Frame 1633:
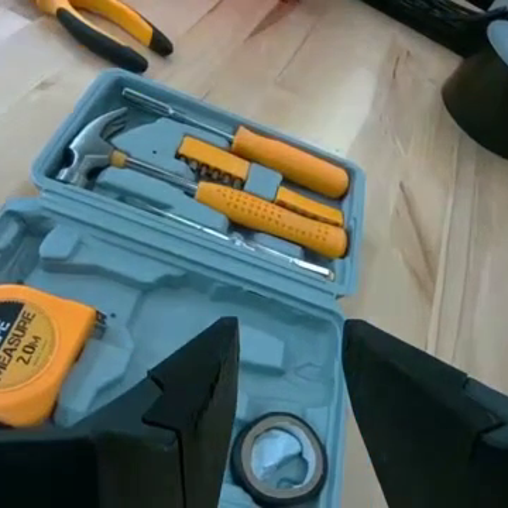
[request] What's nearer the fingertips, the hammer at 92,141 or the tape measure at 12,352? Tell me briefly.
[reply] The nearer one: the tape measure.
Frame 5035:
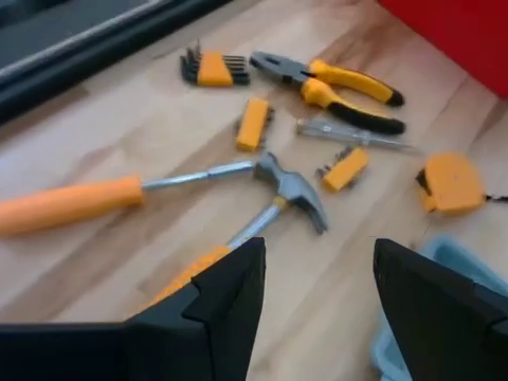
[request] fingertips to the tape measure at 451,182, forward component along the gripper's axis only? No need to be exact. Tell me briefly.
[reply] Still 20cm.
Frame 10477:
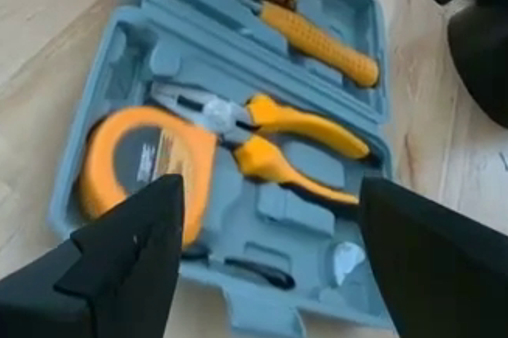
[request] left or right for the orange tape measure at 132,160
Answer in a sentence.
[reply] For the orange tape measure at 132,160, it's left.
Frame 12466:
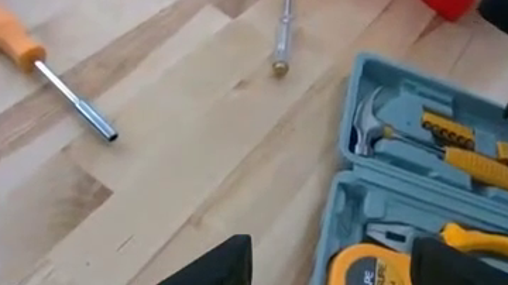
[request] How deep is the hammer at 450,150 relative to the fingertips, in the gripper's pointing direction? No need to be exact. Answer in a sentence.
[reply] I'd say 26cm.
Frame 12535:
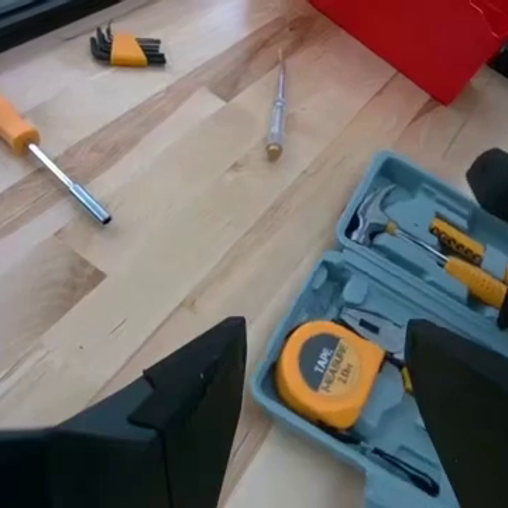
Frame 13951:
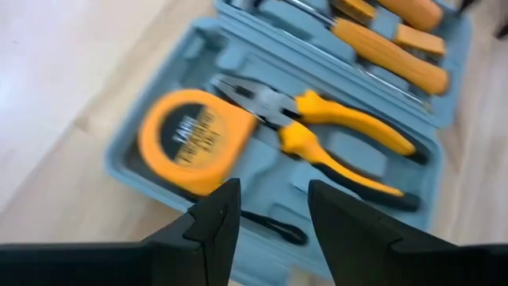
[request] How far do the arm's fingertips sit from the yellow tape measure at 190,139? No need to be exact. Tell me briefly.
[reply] About 7cm from the yellow tape measure at 190,139.
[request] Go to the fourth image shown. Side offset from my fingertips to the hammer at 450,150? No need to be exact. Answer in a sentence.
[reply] It comes to 11cm to the right.
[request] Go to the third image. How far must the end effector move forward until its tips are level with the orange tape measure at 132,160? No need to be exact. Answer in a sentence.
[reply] That'd be 10cm.
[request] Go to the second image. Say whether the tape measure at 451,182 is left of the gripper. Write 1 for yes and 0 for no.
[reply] 0
